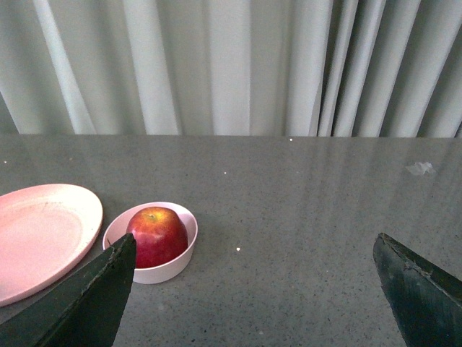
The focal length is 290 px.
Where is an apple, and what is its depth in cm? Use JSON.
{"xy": [157, 229], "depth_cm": 34.2}
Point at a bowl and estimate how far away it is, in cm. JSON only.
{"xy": [159, 274], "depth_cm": 34.6}
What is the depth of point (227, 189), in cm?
53.0
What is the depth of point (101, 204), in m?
0.490
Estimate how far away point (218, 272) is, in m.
0.371
